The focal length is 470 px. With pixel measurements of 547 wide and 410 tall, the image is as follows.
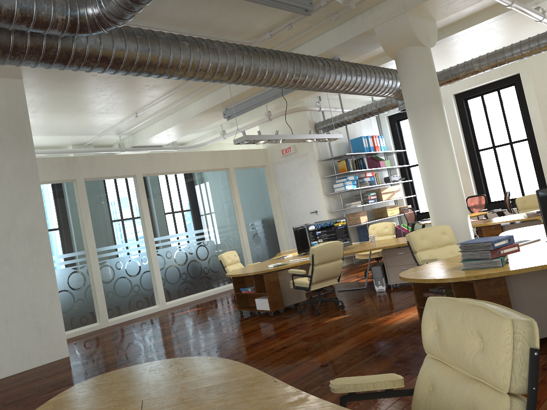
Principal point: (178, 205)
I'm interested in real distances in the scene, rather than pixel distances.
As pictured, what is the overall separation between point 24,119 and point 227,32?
11.3 ft

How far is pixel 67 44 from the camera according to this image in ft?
14.6

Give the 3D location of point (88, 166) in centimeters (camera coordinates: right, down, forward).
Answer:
(-187, -80, 981)

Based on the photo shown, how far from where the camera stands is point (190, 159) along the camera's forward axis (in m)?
11.6

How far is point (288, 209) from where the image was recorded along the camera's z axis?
42.7 ft

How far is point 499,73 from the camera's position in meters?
12.0

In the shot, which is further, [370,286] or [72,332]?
[72,332]

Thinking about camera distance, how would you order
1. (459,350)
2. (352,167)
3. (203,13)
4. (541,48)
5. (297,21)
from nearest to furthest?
(459,350), (203,13), (297,21), (541,48), (352,167)

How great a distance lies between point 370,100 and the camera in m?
14.0

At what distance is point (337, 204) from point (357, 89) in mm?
5037

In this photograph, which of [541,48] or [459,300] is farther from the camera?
[541,48]

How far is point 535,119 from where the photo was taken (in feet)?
37.9

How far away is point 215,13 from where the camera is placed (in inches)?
259

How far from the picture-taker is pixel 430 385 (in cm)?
206

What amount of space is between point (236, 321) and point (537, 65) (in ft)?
32.4

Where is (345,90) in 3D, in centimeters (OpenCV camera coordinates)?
(272, -187, 772)

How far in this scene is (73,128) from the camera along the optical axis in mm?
11100

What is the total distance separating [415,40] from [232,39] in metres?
2.75

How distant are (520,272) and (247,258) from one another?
8535mm

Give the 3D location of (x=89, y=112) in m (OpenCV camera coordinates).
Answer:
(-1.90, -1.96, 10.07)

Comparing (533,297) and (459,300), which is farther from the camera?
(533,297)

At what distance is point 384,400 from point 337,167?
9.83 meters

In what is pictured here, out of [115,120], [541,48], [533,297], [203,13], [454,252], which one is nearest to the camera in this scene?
[533,297]
